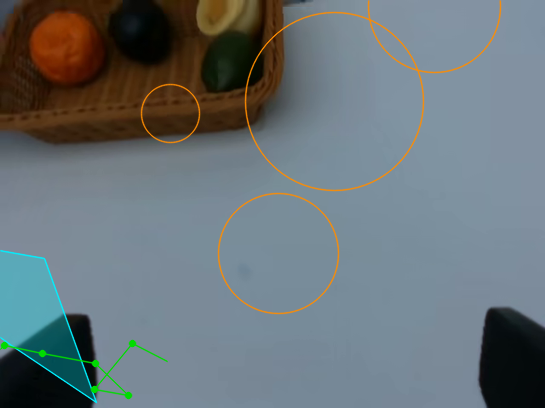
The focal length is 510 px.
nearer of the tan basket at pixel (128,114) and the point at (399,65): tan basket at pixel (128,114)
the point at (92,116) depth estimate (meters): 0.461
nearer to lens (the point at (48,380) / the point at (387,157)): point at (48,380)
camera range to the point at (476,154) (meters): 0.454
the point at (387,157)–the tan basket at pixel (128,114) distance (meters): 0.236
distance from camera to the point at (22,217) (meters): 0.499
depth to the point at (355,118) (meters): 0.500
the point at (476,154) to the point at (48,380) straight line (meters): 0.427
